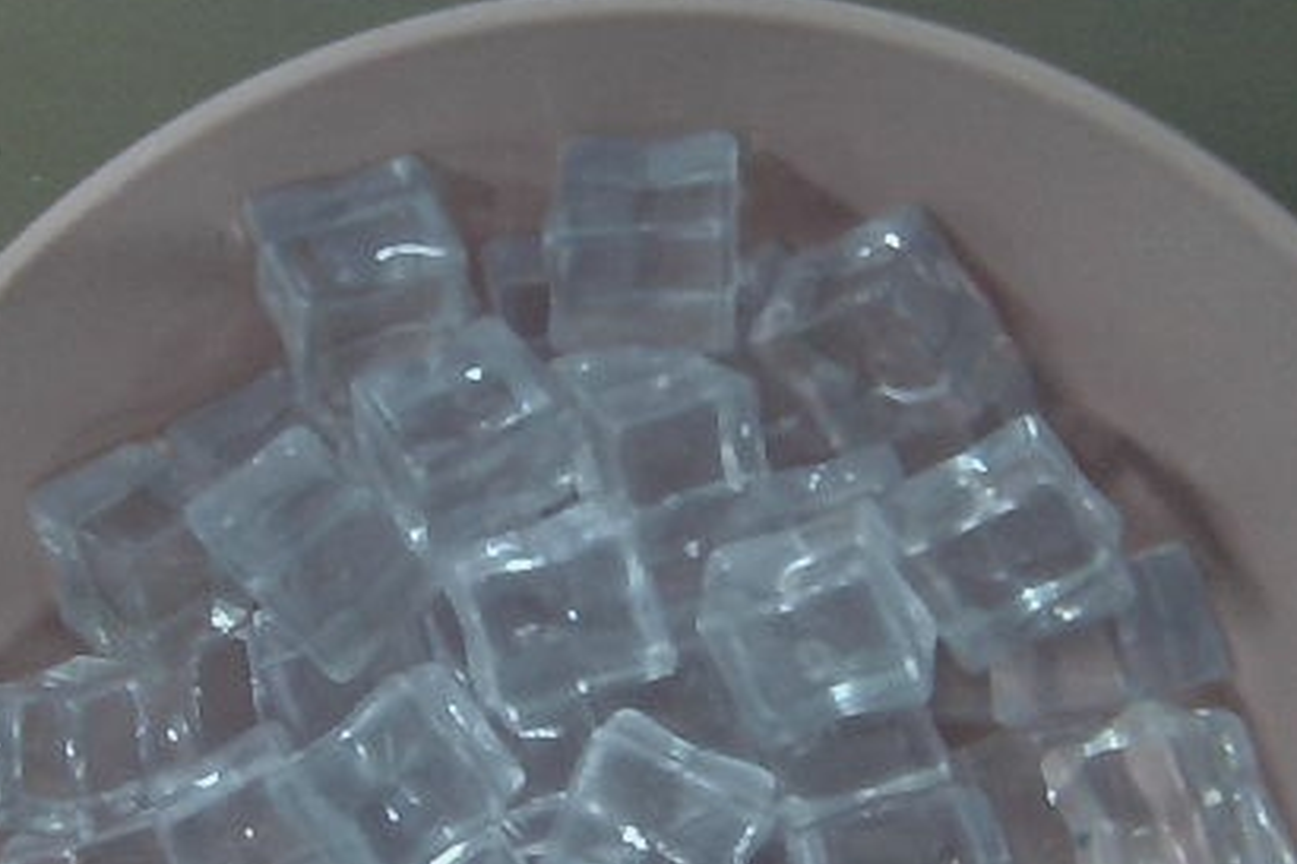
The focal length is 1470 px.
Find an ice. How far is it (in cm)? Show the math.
Position in the image: (646, 210)
Opposite edges: (642, 140), (642, 343)
Span in the image = 343 - 140 = 203 px
Actual span ≈ 2.5 cm
Depth = focal length × actual span / span in the image = 1470 × 2.5 / 203 = 18.1 cm
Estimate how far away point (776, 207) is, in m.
0.187
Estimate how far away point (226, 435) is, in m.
0.199
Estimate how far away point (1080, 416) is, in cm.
19.2
